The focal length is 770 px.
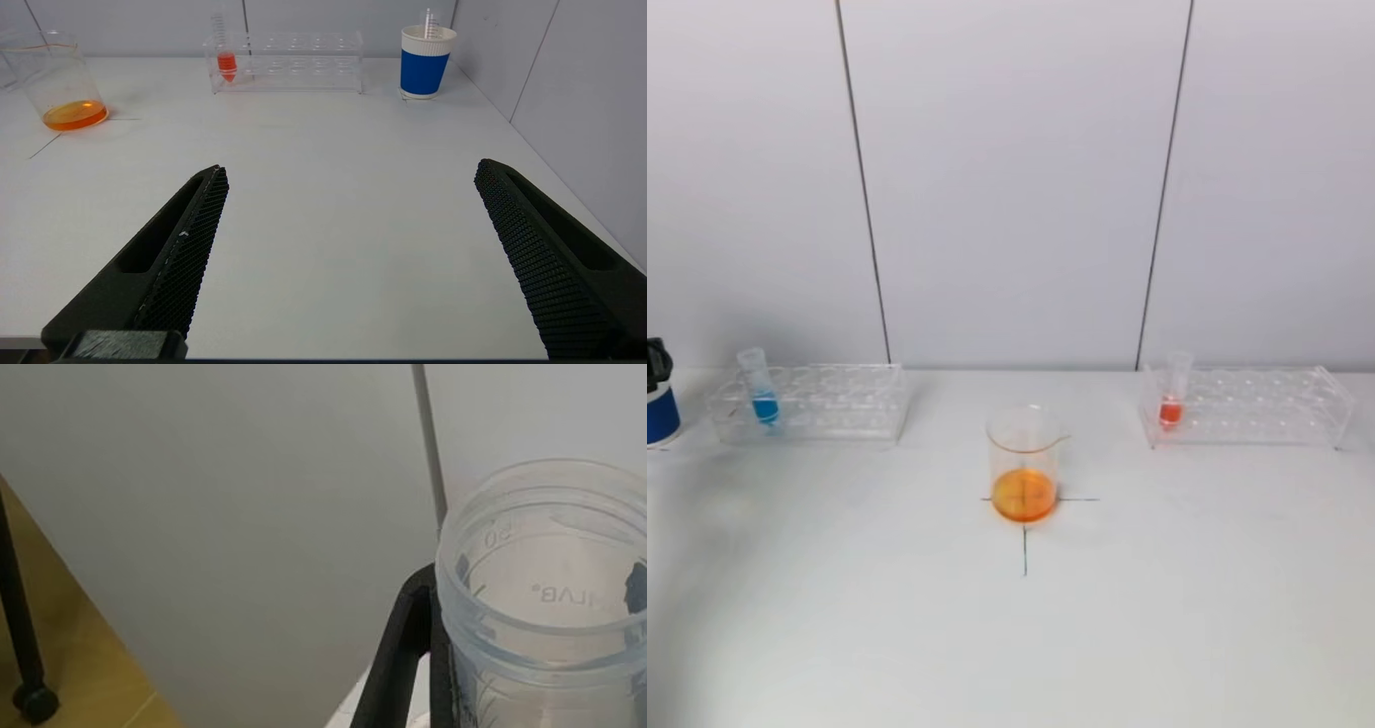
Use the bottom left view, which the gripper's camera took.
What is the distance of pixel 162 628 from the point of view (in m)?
0.757

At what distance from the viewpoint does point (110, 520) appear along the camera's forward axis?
2.092 feet

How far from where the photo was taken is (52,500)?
683 millimetres

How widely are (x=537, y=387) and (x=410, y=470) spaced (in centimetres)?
9.0

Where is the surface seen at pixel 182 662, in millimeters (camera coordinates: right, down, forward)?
(-136, 117, 805)

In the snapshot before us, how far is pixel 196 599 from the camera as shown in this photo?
0.650 m

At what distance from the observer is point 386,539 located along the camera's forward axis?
0.418m

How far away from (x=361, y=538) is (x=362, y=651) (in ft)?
0.413

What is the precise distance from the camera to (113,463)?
1.841ft

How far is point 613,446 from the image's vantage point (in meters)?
0.280

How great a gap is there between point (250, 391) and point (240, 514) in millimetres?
113

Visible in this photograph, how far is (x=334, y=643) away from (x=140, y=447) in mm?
180

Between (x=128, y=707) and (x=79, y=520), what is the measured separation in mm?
757

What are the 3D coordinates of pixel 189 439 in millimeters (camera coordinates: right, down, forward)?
(-73, -60, 473)

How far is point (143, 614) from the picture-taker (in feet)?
2.498

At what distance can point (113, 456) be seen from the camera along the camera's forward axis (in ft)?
1.810

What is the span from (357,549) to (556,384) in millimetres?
189

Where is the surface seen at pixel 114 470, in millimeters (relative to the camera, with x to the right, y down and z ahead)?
(-137, -49, 567)
